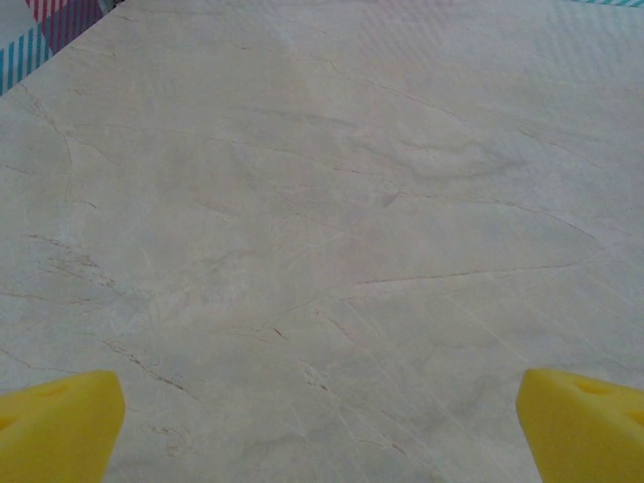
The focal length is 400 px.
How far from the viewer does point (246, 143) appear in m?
0.226

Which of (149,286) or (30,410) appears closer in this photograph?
(30,410)

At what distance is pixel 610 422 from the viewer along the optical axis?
6.6cm

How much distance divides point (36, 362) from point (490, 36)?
0.357 meters

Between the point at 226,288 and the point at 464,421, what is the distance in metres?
0.104

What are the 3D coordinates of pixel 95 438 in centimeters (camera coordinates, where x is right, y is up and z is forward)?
(-4.7, -4.1, 8.3)

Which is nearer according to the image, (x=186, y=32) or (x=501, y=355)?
(x=501, y=355)

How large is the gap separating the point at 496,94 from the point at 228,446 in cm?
25.7

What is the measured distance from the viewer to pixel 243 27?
312mm

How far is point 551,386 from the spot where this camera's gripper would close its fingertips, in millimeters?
50

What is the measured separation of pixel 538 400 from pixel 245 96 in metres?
0.233

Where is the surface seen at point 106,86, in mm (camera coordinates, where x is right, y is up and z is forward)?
(-140, 105, 261)

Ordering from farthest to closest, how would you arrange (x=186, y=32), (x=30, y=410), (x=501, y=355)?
(x=186, y=32)
(x=501, y=355)
(x=30, y=410)

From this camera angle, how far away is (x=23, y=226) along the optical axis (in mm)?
188

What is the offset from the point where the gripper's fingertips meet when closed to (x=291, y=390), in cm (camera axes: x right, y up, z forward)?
(-1.0, -1.8, 5.0)

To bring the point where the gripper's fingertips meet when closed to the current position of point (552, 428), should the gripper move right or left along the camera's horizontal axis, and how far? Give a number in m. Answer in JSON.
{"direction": "right", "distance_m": 0.048}

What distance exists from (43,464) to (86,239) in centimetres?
13.6

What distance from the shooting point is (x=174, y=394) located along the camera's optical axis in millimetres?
141

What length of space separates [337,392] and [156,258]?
9.9 cm

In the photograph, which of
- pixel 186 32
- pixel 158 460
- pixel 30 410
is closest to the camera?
pixel 30 410

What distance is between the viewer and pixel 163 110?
24.5cm

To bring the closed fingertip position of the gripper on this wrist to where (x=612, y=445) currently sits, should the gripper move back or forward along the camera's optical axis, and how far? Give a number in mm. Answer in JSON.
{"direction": "back", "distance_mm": 27}

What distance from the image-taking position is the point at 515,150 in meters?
0.225

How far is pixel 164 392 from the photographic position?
142 millimetres

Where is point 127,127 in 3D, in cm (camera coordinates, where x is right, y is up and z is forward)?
(-11.3, 6.9, 23.4)

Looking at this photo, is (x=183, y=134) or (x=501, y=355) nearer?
(x=501, y=355)

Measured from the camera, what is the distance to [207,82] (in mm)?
264
